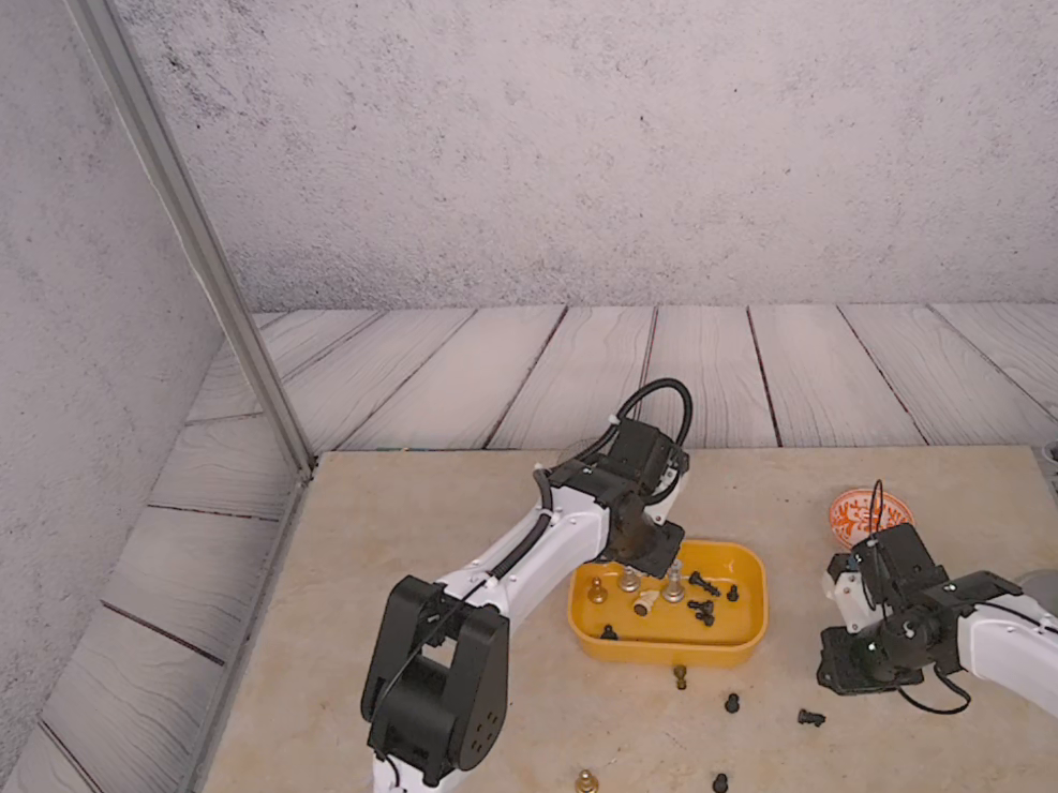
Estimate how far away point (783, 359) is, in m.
1.152
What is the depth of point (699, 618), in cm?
104.1
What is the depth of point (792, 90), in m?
0.879
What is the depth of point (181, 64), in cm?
85.2
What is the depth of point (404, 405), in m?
1.206
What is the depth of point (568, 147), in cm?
92.3
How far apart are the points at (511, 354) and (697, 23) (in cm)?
47.6
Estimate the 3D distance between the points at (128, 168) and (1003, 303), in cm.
106.5
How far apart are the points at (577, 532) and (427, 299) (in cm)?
53.5
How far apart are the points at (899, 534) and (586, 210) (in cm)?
54.7
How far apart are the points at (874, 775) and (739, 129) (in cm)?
74.3
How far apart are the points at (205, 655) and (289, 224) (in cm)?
54.3
